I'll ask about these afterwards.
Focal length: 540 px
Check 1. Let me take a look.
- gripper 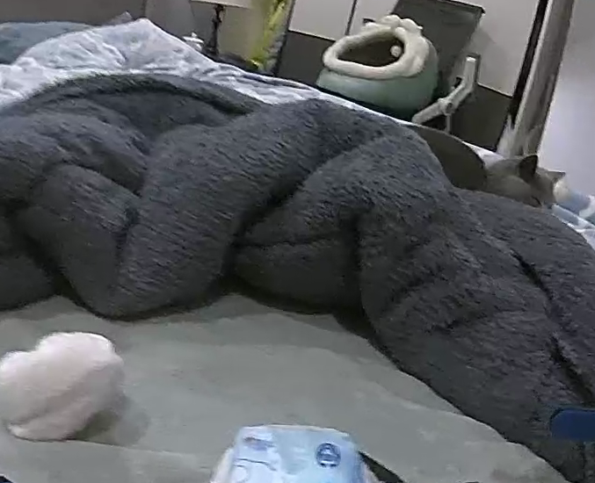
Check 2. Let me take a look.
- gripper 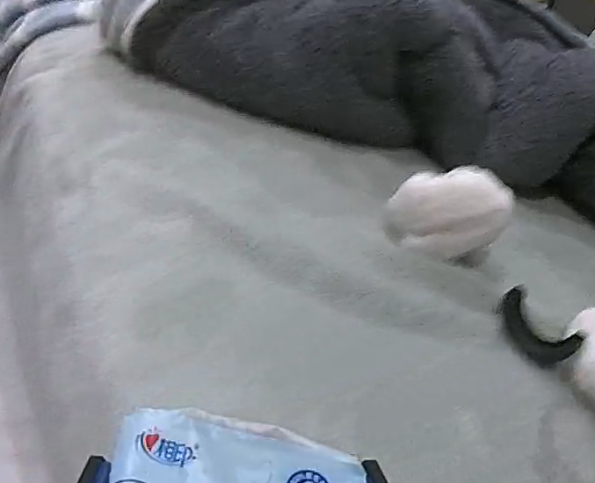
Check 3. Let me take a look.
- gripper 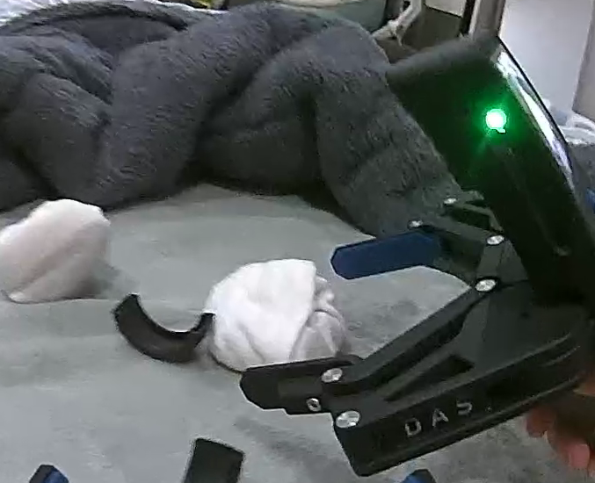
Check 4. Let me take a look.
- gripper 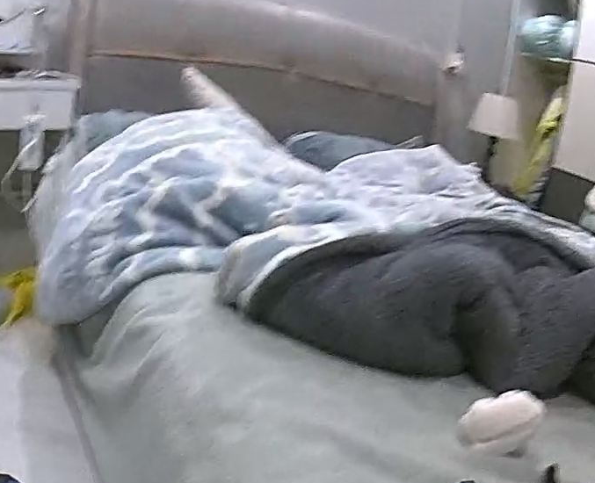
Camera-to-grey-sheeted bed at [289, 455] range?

The grey-sheeted bed at [289, 455] is at a depth of 404 mm.

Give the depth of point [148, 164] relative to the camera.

As far as I can tell, point [148, 164] is 1007 mm from the camera.

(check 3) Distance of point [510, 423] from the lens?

Point [510, 423] lies at roughly 269 mm from the camera.

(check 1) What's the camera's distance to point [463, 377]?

The distance from the camera to point [463, 377] is 370 mm.

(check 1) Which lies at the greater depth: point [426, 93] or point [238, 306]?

Of point [426, 93] and point [238, 306], the one farther from the camera is point [426, 93].

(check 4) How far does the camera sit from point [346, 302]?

From the lens, point [346, 302] is about 548 mm away.

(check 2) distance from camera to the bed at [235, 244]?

Along the camera's viewing axis, the bed at [235, 244] is 289 mm out.

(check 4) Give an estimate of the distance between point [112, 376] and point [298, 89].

Measured point to point, point [112, 376] and point [298, 89] are 1454 mm apart.

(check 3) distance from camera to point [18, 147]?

The z-distance from the camera to point [18, 147] is 370 mm.

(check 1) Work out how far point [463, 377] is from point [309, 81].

Measured point to point, point [463, 377] and point [309, 81] are 2244 mm apart.

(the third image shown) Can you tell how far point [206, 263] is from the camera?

The camera is separated from point [206, 263] by 356 mm.

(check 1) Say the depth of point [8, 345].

From the lens, point [8, 345] is about 314 mm away.

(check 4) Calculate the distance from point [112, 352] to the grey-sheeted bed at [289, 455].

From point [112, 352] to the grey-sheeted bed at [289, 455] it is 422 mm.

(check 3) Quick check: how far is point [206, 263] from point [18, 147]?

From point [206, 263] to point [18, 147] it is 175 mm.

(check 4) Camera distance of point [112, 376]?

The depth of point [112, 376] is 718 mm.

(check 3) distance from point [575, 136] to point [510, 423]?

Between point [575, 136] and point [510, 423], the distance is 815 mm.

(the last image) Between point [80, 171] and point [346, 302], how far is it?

Straight-line distance, point [346, 302] to point [80, 171]: 767 mm.

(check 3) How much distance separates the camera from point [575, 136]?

As far as I can tell, point [575, 136] is 908 mm from the camera.

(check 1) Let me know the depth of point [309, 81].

Point [309, 81] appears at a camera distance of 2448 mm.

